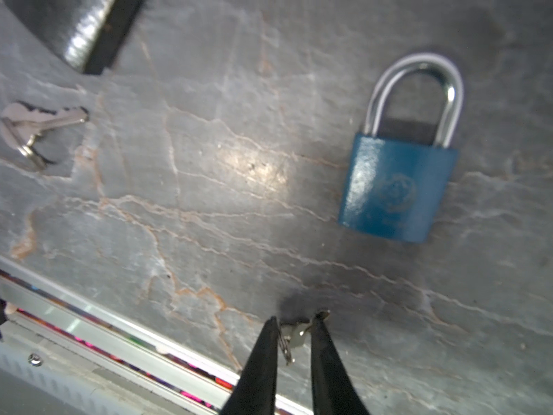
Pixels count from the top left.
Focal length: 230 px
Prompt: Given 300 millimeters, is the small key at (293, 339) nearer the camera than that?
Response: Yes

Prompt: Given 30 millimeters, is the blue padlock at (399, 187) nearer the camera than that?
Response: No

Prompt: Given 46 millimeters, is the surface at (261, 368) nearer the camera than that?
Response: No

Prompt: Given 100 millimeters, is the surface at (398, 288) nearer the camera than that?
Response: Yes

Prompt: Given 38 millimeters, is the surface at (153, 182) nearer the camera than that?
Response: No

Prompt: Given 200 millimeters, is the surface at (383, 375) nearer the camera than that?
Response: Yes

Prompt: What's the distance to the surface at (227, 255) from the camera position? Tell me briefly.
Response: Around 96 millimeters.

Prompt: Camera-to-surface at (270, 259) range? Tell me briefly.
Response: 91 millimeters.

